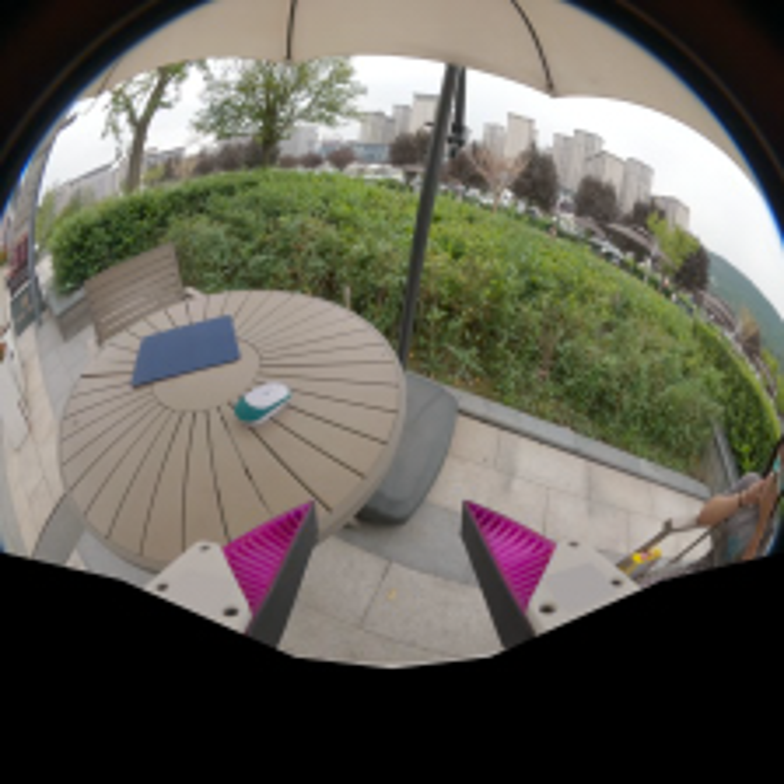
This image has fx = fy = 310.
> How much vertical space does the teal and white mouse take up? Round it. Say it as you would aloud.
Three centimetres.
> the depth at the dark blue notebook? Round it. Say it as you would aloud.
Fifty-six centimetres.
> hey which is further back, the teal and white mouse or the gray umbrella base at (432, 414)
The gray umbrella base.
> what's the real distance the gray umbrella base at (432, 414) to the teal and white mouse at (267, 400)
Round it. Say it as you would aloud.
One hundred eight centimetres.
